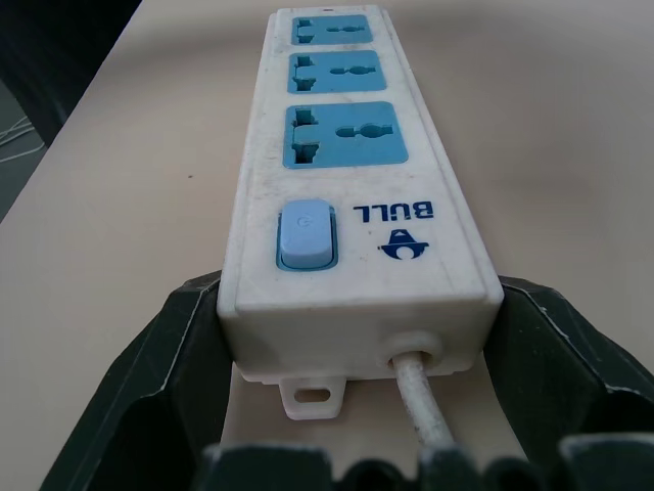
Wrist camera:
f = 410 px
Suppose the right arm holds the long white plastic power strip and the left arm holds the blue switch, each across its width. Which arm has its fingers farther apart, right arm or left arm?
right arm
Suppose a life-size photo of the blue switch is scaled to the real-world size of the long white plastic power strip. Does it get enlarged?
yes
